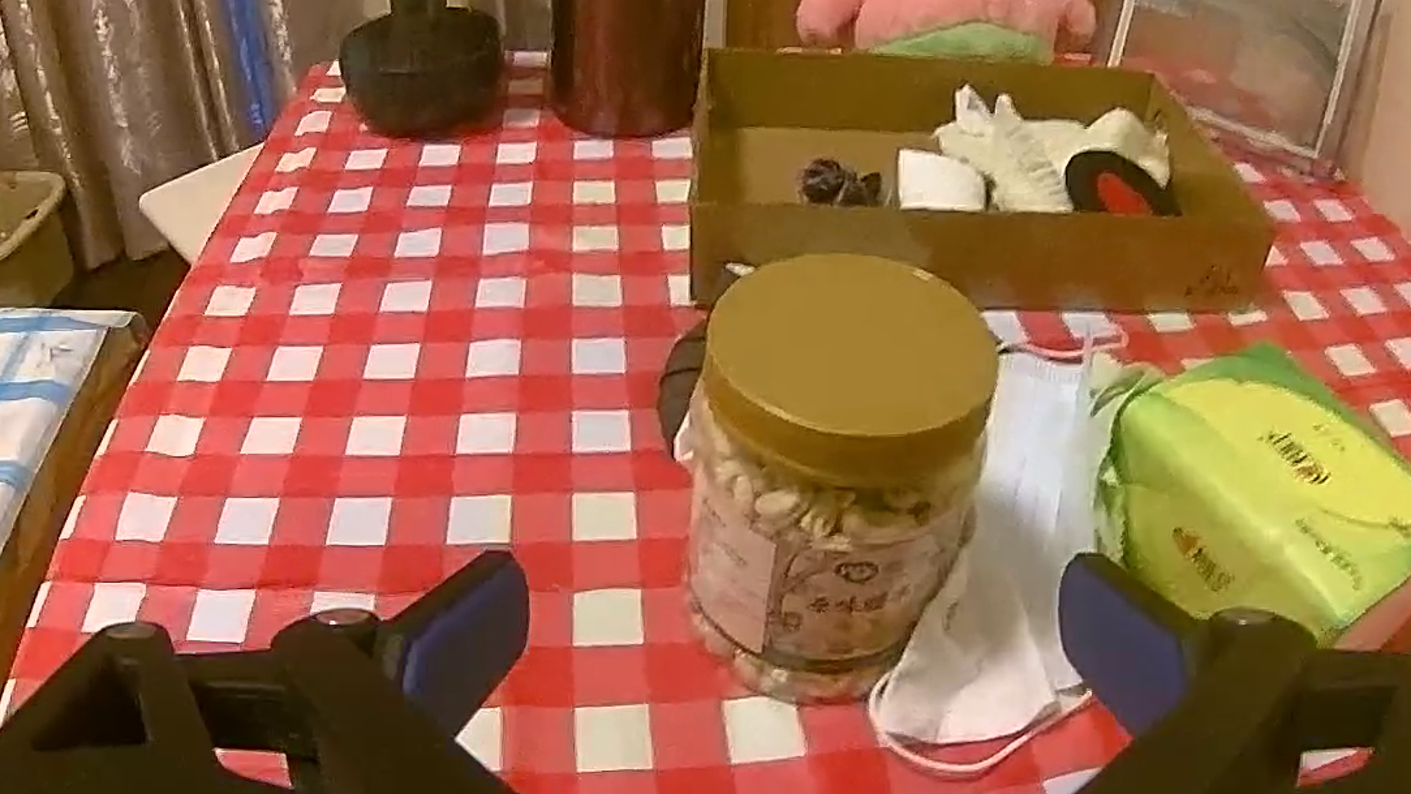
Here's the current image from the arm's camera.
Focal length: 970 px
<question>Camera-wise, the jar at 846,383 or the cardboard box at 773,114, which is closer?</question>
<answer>The jar.</answer>
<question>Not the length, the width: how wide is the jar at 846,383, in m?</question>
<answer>0.091 m.</answer>
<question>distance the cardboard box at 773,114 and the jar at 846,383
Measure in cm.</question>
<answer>42.9 cm.</answer>
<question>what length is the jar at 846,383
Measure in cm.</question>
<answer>16.2 cm.</answer>
